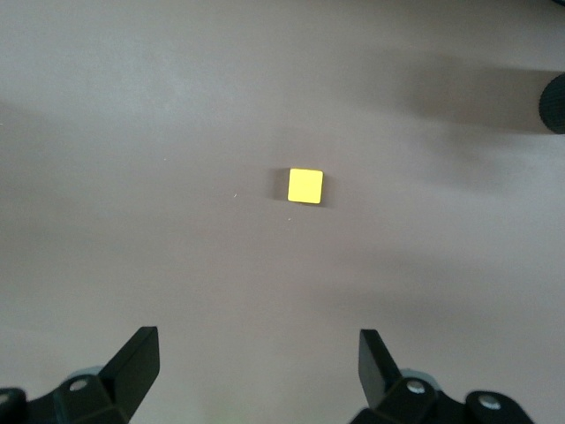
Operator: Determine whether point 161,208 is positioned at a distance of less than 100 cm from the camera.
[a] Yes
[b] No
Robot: [a]
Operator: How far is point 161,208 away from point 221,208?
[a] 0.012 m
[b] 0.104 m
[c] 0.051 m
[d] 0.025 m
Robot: [b]
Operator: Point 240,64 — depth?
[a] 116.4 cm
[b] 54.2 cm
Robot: [b]
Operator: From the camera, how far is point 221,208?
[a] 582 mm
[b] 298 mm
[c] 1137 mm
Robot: [a]
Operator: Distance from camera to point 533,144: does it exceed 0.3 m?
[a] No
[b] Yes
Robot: [b]
